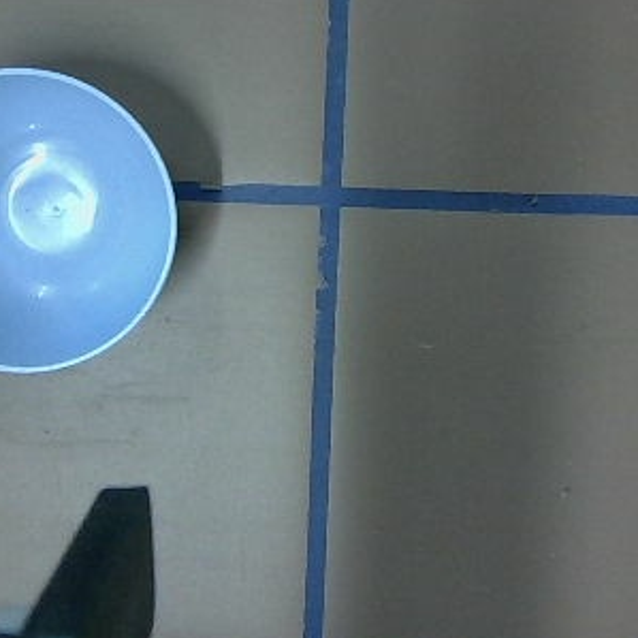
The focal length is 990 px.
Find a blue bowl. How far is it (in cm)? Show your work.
Location: (22, 208)
Edges: (21, 69), (21, 372)
Apparent span = 372 - 69 = 303 px
True span ~ 13.7 cm
Distance from the camera = focal length * true span / apparent span = 990 * 13.7 / 303 = 44.8 cm
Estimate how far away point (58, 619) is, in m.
0.11
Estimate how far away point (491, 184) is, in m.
0.50
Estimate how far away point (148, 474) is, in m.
0.51
